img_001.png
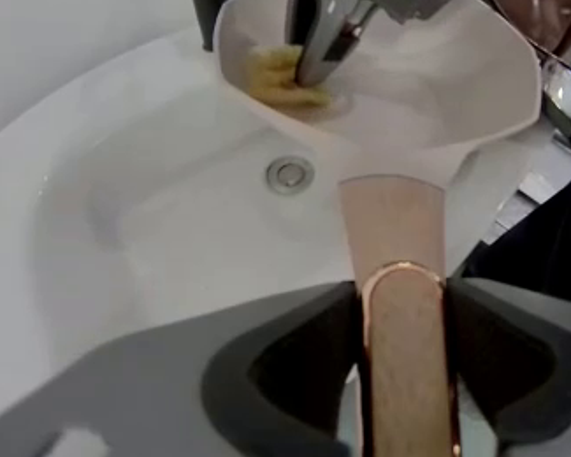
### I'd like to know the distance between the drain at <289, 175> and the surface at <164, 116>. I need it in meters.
0.153 meters.

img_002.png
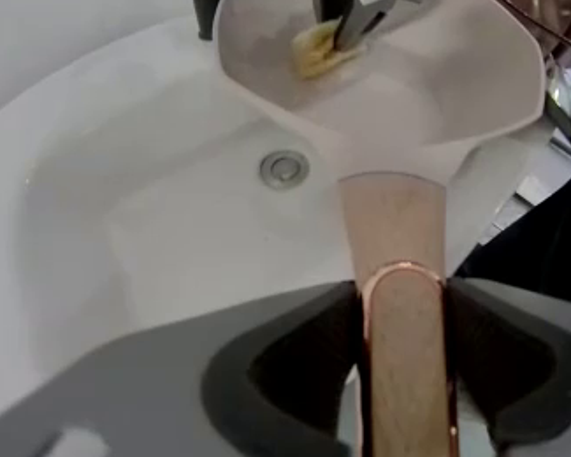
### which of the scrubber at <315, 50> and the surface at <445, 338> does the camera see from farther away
The scrubber at <315, 50>.

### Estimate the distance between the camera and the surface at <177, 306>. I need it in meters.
0.257 meters.

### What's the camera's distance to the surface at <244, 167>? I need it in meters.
0.307 meters.

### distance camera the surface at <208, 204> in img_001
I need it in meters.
0.307 meters.

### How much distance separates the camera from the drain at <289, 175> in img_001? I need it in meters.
0.312 meters.

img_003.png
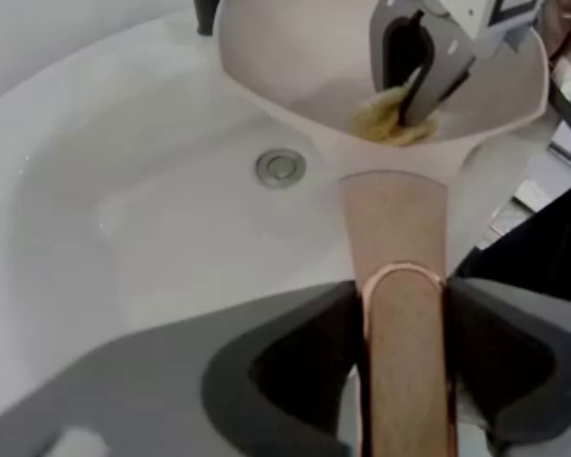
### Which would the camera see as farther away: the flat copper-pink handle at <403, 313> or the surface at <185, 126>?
The surface at <185, 126>.

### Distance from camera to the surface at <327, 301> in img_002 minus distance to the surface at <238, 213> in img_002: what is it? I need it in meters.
-0.198 meters.

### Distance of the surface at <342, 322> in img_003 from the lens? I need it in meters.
0.092 meters.

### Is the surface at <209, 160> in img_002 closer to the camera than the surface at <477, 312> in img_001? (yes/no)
No.

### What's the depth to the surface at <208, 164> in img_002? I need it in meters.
0.308 meters.

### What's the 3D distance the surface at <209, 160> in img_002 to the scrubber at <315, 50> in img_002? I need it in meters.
0.169 meters.

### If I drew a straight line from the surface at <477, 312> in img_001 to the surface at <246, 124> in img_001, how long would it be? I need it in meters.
0.322 meters.

